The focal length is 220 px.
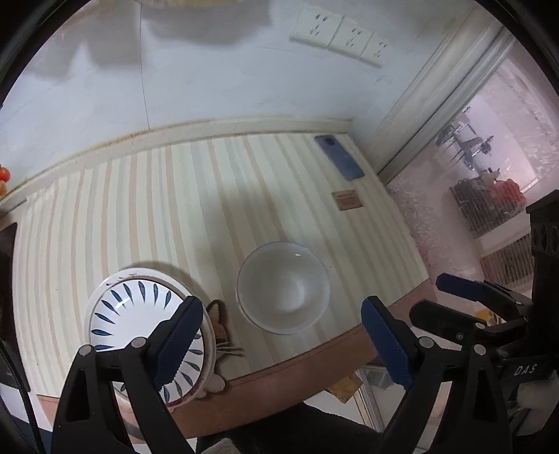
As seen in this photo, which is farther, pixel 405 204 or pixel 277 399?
pixel 405 204

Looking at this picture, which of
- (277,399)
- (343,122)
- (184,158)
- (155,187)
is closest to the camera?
(277,399)

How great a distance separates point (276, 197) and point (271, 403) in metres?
0.371

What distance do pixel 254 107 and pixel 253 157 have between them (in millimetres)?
120

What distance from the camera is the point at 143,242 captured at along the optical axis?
30.3 cm

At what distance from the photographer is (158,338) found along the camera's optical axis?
0.231ft

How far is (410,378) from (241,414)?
30.5 centimetres

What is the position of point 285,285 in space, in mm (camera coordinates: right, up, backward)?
(7, -73, -313)

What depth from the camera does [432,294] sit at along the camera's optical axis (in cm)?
42.3

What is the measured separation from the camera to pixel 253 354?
0.286 metres

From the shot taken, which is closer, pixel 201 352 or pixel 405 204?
pixel 201 352

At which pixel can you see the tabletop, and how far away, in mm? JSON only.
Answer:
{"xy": [196, 210], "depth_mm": 354}

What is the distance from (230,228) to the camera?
0.359m

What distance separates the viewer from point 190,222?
0.342 m

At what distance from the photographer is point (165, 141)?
0.379 metres

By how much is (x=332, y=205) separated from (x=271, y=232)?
15.3 cm

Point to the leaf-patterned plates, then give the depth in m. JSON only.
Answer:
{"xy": [139, 314], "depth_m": 0.246}

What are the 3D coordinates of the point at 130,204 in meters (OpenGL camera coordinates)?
(-0.277, 0.058, -0.319)

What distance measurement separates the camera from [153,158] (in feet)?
1.207
